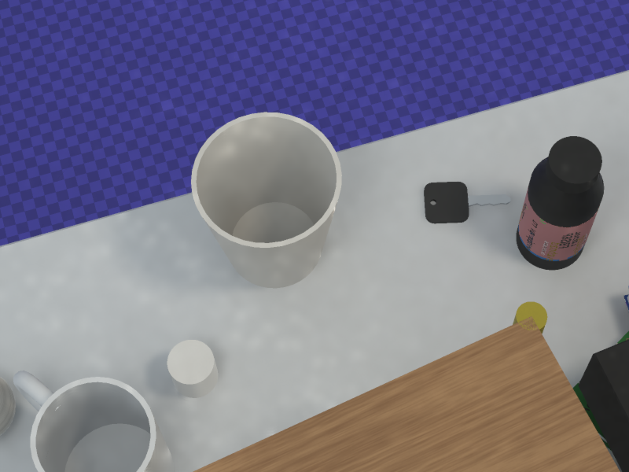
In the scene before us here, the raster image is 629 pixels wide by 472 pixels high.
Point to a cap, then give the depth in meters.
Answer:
(193, 368), 0.830 meters

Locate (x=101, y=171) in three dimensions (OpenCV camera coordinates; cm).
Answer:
(-24.7, -7.5, 161.8)

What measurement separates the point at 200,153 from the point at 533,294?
0.746 feet

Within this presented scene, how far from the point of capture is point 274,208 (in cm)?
89.7

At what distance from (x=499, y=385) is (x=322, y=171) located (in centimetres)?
25.0

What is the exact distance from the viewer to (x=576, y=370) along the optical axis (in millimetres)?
852

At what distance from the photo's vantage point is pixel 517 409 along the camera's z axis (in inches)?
24.33

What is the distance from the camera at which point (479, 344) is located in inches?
24.83

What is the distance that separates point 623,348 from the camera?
0.768 metres

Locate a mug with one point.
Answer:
[93, 427]

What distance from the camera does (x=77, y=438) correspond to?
0.833m

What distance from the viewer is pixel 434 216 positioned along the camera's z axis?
893mm

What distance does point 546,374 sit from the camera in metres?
0.624

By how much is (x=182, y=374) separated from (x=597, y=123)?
32.0 centimetres

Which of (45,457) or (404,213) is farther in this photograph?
(404,213)

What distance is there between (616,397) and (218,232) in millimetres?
238

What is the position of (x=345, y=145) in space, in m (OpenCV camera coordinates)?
(0.036, -0.105, 1.624)

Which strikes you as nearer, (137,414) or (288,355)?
(137,414)
